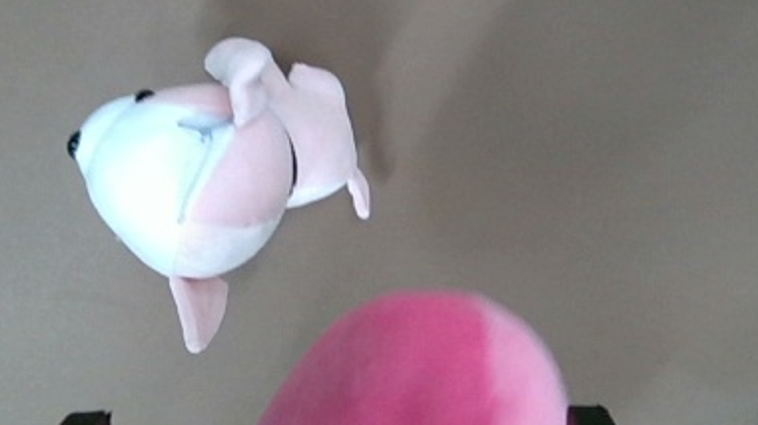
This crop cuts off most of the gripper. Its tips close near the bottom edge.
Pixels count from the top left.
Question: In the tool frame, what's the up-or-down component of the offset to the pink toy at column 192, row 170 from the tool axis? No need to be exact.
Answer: Up 0.02m

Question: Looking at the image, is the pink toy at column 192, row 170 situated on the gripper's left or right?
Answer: Left

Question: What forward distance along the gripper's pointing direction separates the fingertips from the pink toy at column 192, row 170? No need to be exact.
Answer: 0.21m

